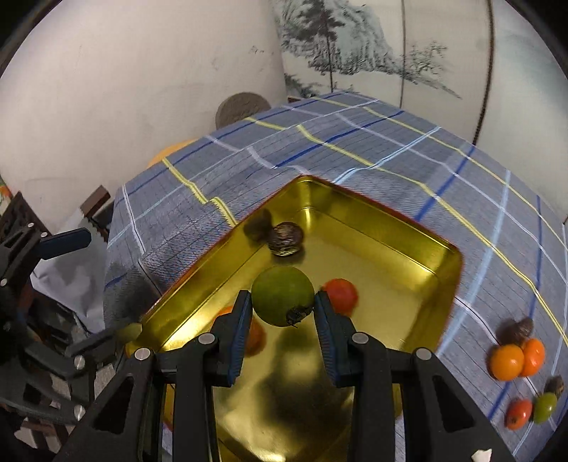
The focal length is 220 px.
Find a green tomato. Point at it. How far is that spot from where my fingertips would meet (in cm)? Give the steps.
Where the fingertips would meet: pixel (284, 301), depth ≈ 12.9 cm
Green tomato: pixel (283, 292), depth ≈ 11.1 cm
Ahead = object depth - fingertip depth = 11.1 - 12.9 = -1.8 cm
Right of the fingertips ≈ -0.1 cm
Down from the fingertips ≈ -1.0 cm
Straight-line distance = √(ahead² + right² + down²) = √((-1.8)² + (-0.1)² + (-1.0)²) = 2.1 cm
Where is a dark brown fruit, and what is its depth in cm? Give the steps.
Position in the image: (287, 236)
Edge pixels: (267, 239), (303, 239)
Size in the image = 303 - 267 = 36 px
Physical size ≈ 3.3 cm
Distance from the camera = focal length · physical size / size in the image = 220 · 3.3 / 36 = 20.2 cm
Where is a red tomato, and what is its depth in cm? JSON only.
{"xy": [342, 292], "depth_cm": 15.6}
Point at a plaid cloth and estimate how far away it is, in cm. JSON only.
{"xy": [351, 140], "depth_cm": 34.5}
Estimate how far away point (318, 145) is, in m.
0.342
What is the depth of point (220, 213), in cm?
22.8
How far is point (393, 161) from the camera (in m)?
0.296
